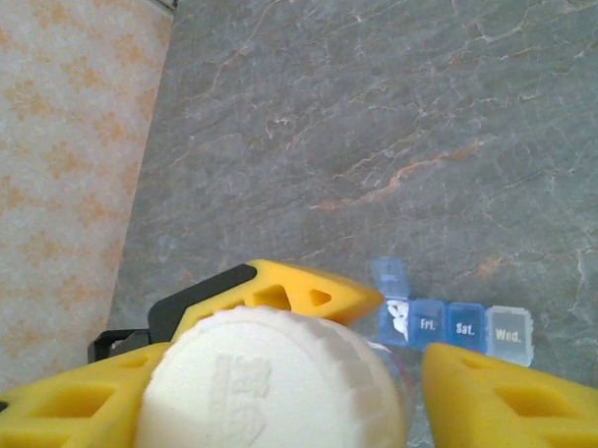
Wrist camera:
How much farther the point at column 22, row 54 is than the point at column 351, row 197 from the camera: 6.4 in.
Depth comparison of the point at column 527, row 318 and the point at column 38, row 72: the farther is the point at column 38, row 72.
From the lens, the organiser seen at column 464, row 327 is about 11.3 in away.
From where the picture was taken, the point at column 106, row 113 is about 25.6 in away.
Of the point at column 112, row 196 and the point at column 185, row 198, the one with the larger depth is the point at column 112, row 196.
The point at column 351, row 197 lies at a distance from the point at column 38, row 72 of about 20.3 in.
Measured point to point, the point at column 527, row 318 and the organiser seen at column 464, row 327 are 1.7 in apart.
